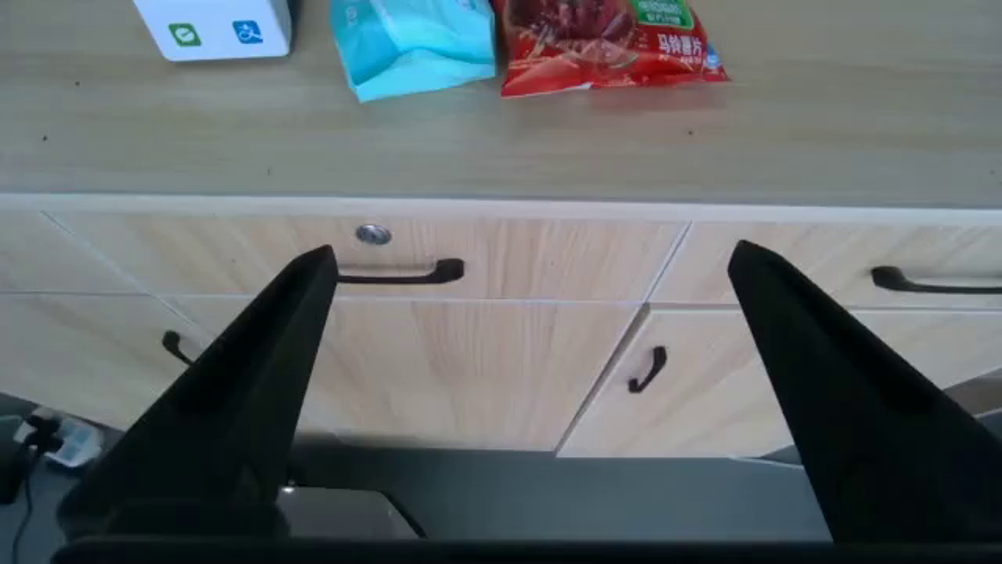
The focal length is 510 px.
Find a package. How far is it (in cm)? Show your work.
Location: (415, 44)
Edge pixels: (340, 50), (493, 50)
Size in the image = 493 − 340 = 153 px
True size ≈ 10.1 cm
Depth = focal length × true size ÷ size in the image = 510 × 10.1 ÷ 153 = 33.7 cm
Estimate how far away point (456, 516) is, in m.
1.124
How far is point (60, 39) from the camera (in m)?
0.390
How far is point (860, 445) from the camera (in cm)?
8.0
